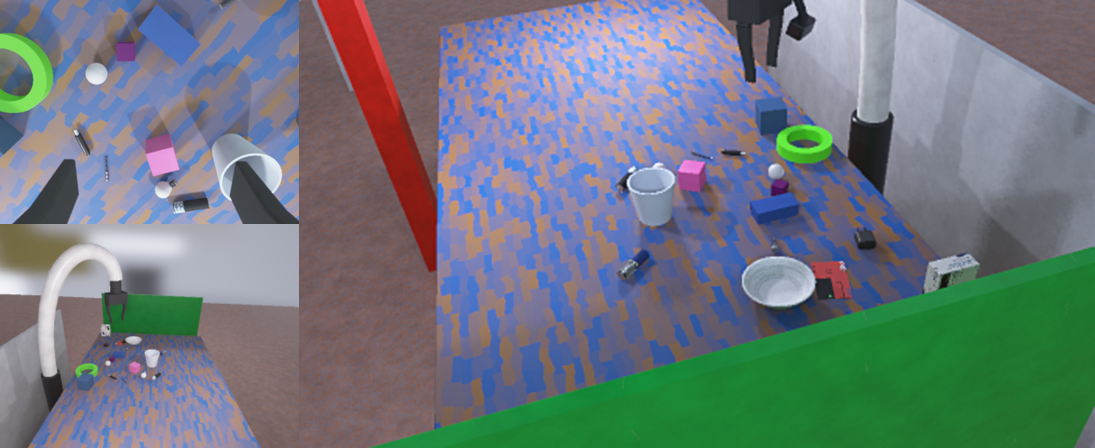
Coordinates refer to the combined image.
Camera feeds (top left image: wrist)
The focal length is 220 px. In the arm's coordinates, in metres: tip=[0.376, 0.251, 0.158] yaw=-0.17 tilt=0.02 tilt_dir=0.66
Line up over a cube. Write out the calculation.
Cube: pixel (126, 51)
Going straight down, the gripper lands at: (146, 66)
Offset right in the picture ~ -0.027 m
Offset up in the picture ~ 0.024 m
Picture right, in the arm's axes = (cos(yaw), sin(yaw)) = (cos(-0.17), sin(-0.17)) = (0.986, -0.169)
Picture up, in the arm's axes = (-sin(yaw), cos(yaw)) = (0.169, 0.986)
Move = offset right * picture right + offset up * picture up = -0.027 * (0.986, -0.169) + 0.024 * (0.169, 0.986) = (-0.023, 0.028) m
Target = tip + move = (0.376, 0.251) + (-0.023, 0.028) = (0.353, 0.279) m
Length of the move = sqrt((-0.023)**2 + 0.028**2) = 0.036 m
Lined up before the move (within 0.02 m)? 0.036 >= 0.02, so no
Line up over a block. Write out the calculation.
Block: pixel (169, 36)
Going straight down, the gripper lands at: (146, 66)
Offset right in the picture ~ 0.030 m
Offset up in the picture ~ 0.046 m
Picture right, in the arm's axes = (cos(yaw), sin(yaw)) = (cos(-0.17), sin(-0.17)) = (0.986, -0.169)
Picture up, in the arm's axes = (-sin(yaw), cos(yaw)) = (0.169, 0.986)
Move = offset right * picture right + offset up * picture up = 0.030 * (0.986, -0.169) + 0.046 * (0.169, 0.986) = (0.037, 0.040) m
Target = tip + move = (0.376, 0.251) + (0.037, 0.040) = (0.413, 0.291) m
Length of the move = sqrt(0.037**2 + 0.040**2) = 0.054 m
Lined up before the move (within 0.02 m)? 0.054 >= 0.02, so no
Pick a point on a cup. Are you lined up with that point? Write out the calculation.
Cup: pixel (239, 150)
Going straight down, the gripper lands at: (146, 66)
Offset right in the picture ~ 0.132 m
Offset up in the picture ~ -0.104 m
Picture right, in the arm's axes = (cos(yaw), sin(yaw)) = (cos(-0.17), sin(-0.17)) = (0.986, -0.169)
Picture up, in the arm's axes = (-sin(yaw), cos(yaw)) = (0.169, 0.986)
Move = offset right * picture right + offset up * picture up = 0.132 * (0.986, -0.169) + (-0.104) * (0.169, 0.986) = (0.113, -0.125) m
Target = tip + move = (0.376, 0.251) + (0.113, -0.125) = (0.489, 0.126) m
Length of the move = sqrt(0.113**2 + (-0.125)**2) = 0.169 m
Lined up (within 0.02 m)? 0.169 >= 0.02, so no
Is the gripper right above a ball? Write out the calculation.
Ball: pixel (96, 73)
Going straight down, the gripper lands at: (146, 66)
Offset right in the picture ~ -0.068 m
Offset up in the picture ~ -0.006 m
Picture right, in the arm's axes = (cos(yaw), sin(yaw)) = (cos(-0.17), sin(-0.17)) = (0.986, -0.169)
Picture up, in the arm's axes = (-sin(yaw), cos(yaw)) = (0.169, 0.986)
Move = offset right * picture right + offset up * picture up = -0.068 * (0.986, -0.169) + (-0.006) * (0.169, 0.986) = (-0.068, 0.006) m
Target = tip + move = (0.376, 0.251) + (-0.068, 0.006) = (0.308, 0.257) m
Length of the move = sqrt((-0.068)**2 + 0.006**2) = 0.068 m
Lined up (within 0.02 m)? 0.068 >= 0.02, so no
